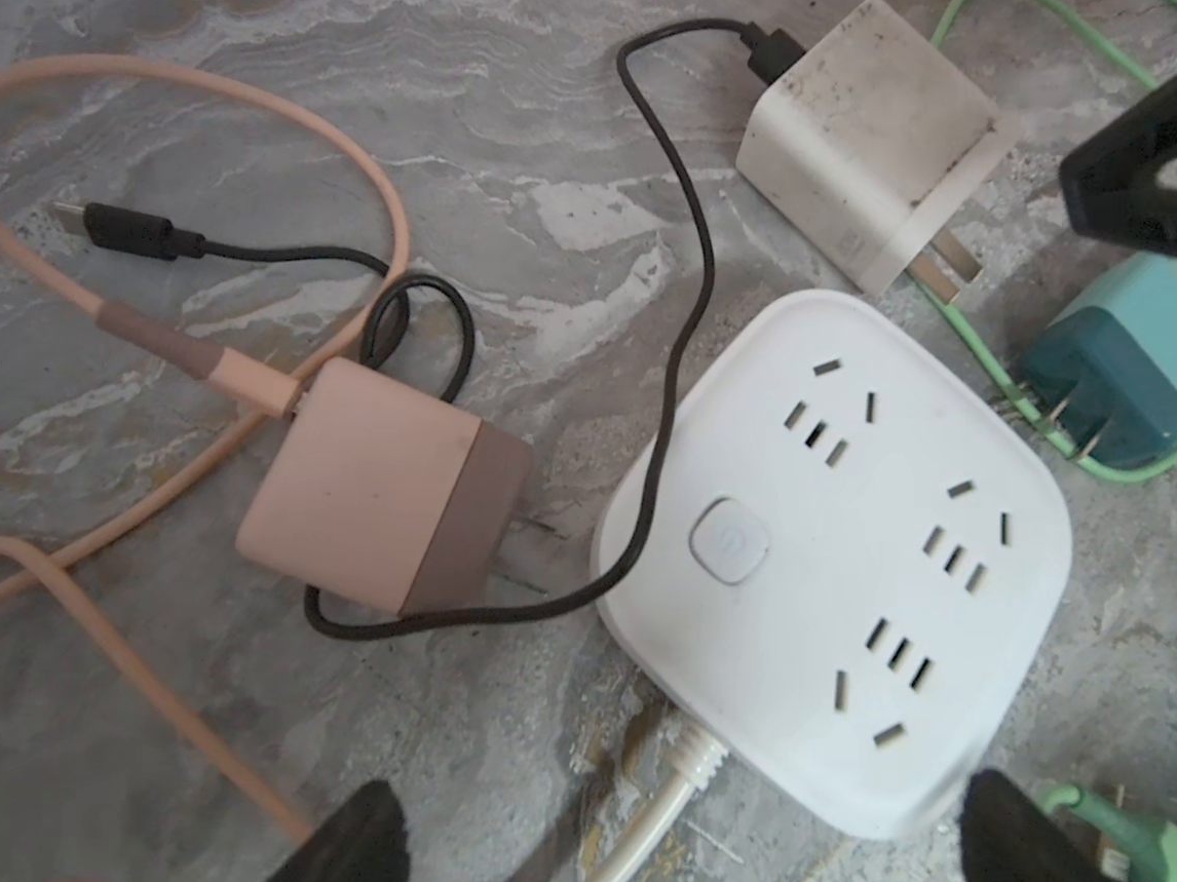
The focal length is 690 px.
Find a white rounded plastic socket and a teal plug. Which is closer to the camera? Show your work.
White rounded plastic socket: at (847, 651), depth ≈ 15.0 cm
Teal plug: at (1128, 365), depth ≈ 19.0 cm
Comparison: 15.0 < 19.0
Answer: white rounded plastic socket
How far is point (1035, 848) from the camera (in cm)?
7.6
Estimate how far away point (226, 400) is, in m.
0.165
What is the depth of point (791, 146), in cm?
18.1
